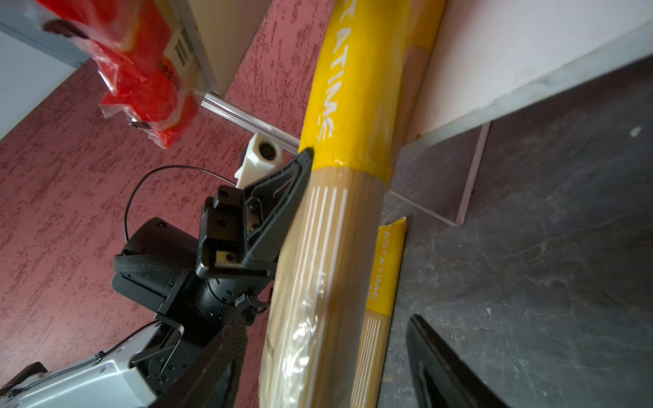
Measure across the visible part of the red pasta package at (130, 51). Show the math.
Actual span ≈ 5.4 cm
Opposite edges: (100, 73), (176, 19)
Apparent span = √((176 − 100)² + (73 − 19)²) = 93 px
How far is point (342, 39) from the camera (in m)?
0.14
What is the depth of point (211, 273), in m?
0.16
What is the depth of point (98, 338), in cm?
56.1
